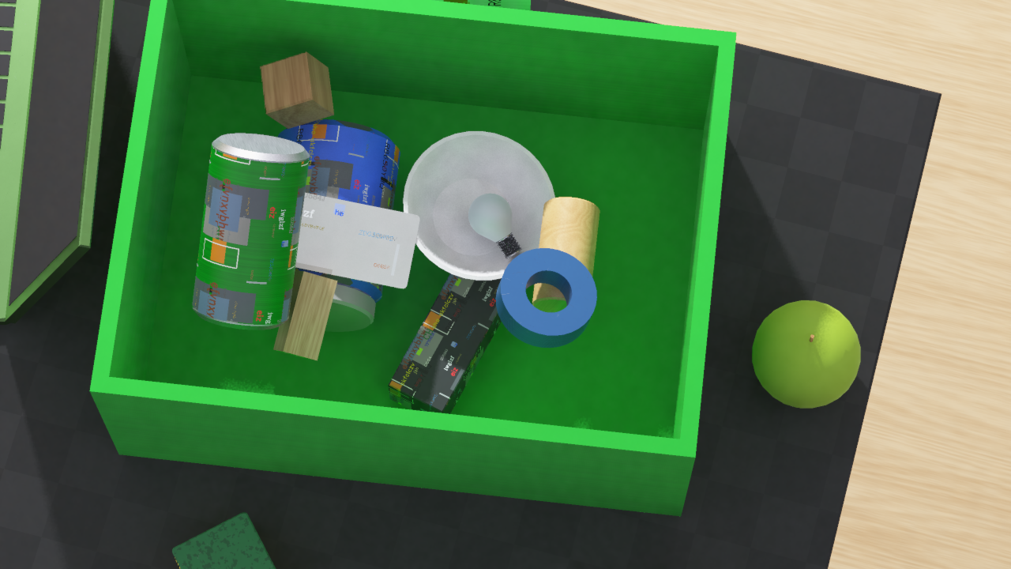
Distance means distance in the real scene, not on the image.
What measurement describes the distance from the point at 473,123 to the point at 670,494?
32.7cm

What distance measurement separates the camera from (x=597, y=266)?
2.290m

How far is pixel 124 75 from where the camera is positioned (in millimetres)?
2335

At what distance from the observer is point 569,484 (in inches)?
86.08

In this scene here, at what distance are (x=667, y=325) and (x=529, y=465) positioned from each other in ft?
0.617

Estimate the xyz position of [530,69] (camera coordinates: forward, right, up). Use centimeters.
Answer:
(224.3, 1.8, 15.2)

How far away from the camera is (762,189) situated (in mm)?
2311

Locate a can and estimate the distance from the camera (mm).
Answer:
(250, 231), 2115 mm

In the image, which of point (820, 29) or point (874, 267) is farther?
point (820, 29)

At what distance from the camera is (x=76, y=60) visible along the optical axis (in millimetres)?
2184

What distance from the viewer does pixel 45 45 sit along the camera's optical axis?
2289 mm

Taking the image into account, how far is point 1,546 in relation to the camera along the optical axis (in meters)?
2.231

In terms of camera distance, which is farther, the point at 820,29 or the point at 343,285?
the point at 820,29

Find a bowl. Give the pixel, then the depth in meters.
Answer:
[456,187], 2.253 meters

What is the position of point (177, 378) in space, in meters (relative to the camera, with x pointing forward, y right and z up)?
(2.264, -0.234, -0.067)

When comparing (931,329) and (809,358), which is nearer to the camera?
(809,358)

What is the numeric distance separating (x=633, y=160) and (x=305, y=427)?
35.4cm

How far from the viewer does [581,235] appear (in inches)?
86.14

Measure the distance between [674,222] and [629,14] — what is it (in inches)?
42.12
